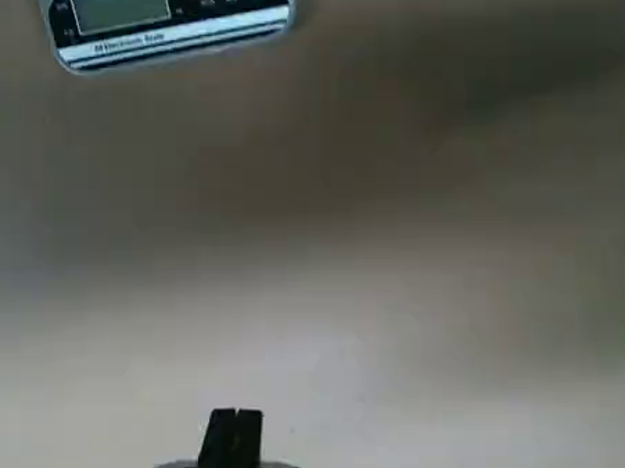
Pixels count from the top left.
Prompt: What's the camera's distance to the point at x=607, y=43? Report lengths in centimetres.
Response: 41.3 centimetres

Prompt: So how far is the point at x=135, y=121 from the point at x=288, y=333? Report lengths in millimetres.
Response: 176 millimetres

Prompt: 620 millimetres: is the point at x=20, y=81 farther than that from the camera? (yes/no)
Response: No

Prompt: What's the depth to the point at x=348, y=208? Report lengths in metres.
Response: 0.379 metres

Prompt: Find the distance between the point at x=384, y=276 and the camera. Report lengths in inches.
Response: 15.3 inches

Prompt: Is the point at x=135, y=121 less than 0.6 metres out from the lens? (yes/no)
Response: Yes

